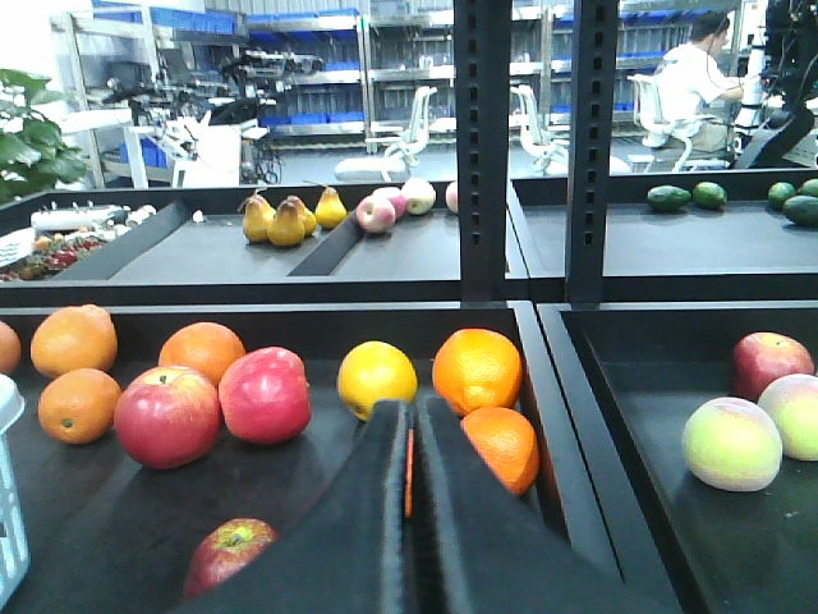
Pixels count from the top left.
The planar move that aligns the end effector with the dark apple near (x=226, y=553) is 110 millimeters to the left and 221 millimeters down.
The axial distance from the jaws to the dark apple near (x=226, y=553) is 205 millimeters.
